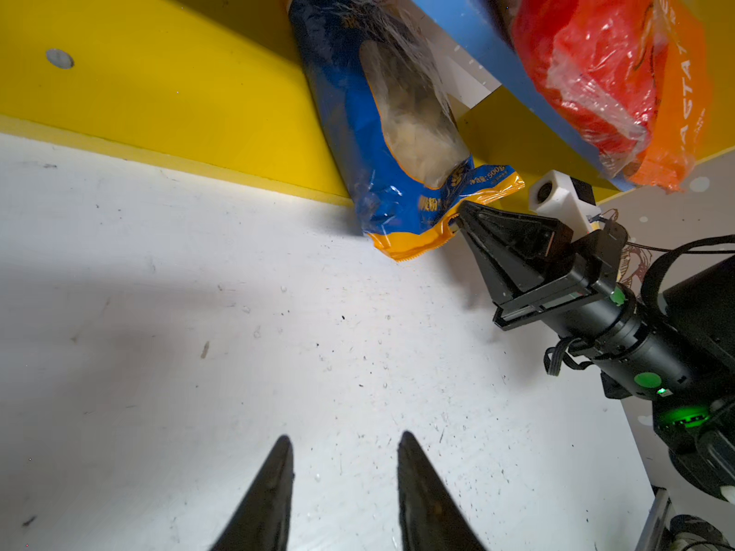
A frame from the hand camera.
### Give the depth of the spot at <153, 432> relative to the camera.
That's 12.9 centimetres.

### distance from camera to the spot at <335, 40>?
Looks like 21.8 centimetres.

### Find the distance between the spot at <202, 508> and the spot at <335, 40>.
27.2 centimetres

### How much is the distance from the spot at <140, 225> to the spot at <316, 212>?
roughly 11.2 centimetres

